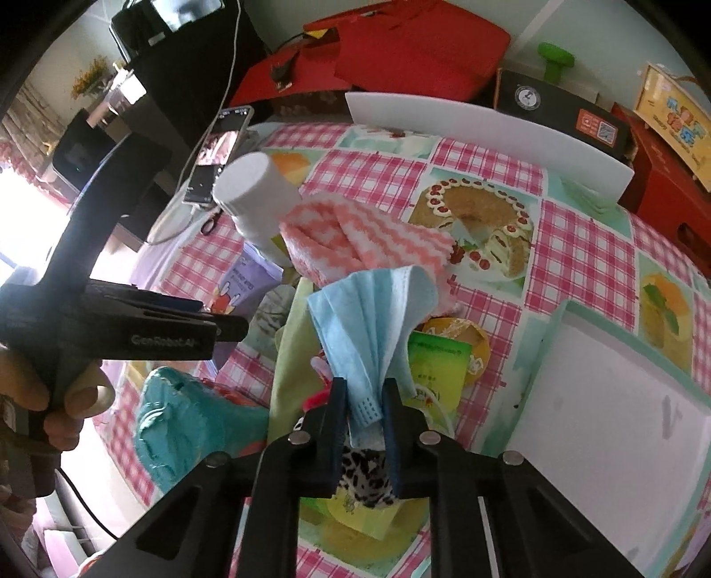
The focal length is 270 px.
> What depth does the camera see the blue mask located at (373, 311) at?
5.4 in
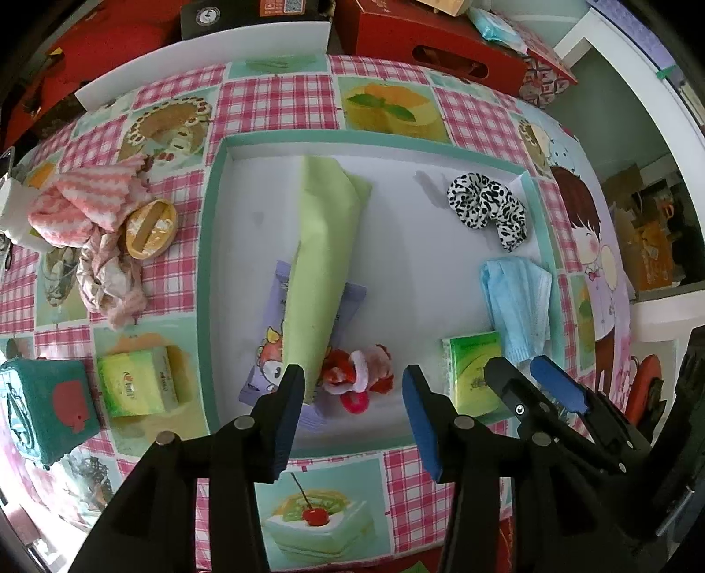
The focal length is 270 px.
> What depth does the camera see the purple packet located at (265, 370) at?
6.3 in
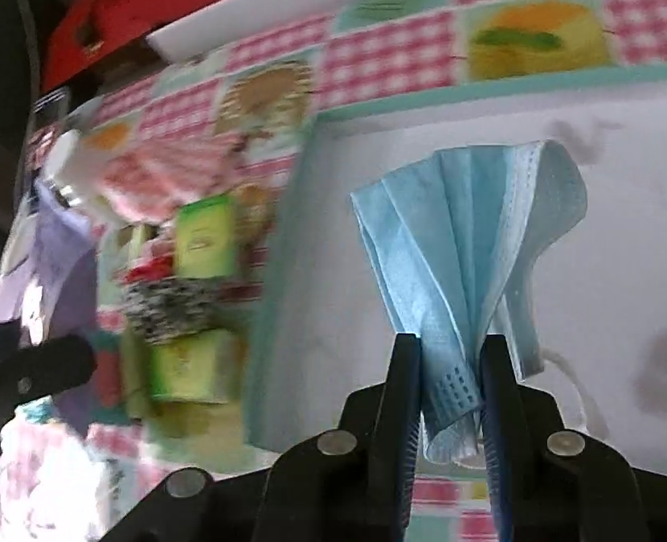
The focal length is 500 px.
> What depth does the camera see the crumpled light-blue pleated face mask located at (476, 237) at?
5.2 in
